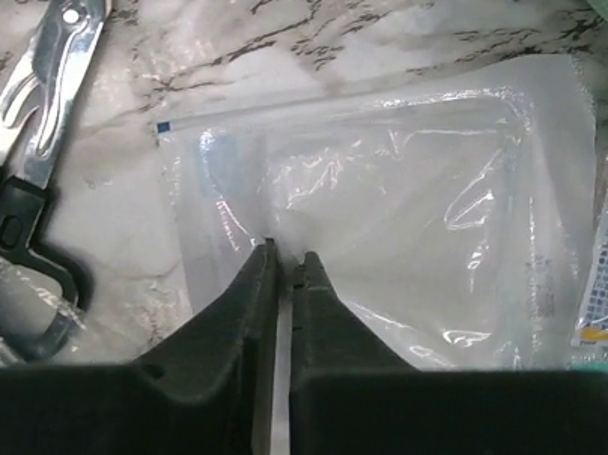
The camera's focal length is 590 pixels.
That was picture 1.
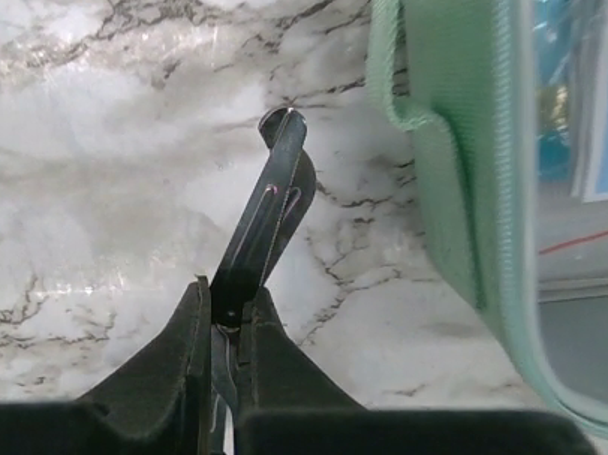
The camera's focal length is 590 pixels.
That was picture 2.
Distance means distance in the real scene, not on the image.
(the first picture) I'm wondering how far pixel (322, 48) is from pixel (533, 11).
5.6 centimeters.
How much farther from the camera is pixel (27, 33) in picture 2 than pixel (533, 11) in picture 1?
4.1 centimeters.
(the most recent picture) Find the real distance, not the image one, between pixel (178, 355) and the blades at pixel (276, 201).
5.4 centimeters.
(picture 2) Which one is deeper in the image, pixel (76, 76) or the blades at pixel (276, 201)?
Pixel (76, 76).
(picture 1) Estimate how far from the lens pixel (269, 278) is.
12.1 centimeters.
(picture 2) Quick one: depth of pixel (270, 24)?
19.3 centimeters.
